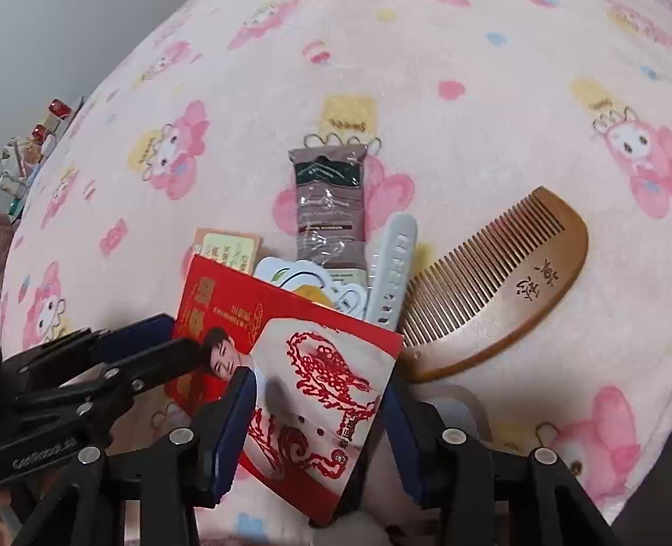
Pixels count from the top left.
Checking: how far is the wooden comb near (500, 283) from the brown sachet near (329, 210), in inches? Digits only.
3.5
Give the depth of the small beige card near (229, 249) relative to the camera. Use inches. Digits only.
6.8
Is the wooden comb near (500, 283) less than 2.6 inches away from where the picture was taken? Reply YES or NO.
NO
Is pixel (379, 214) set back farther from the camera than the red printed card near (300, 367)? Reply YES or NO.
YES
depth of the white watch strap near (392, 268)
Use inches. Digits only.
4.9
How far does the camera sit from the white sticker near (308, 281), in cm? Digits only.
13.6
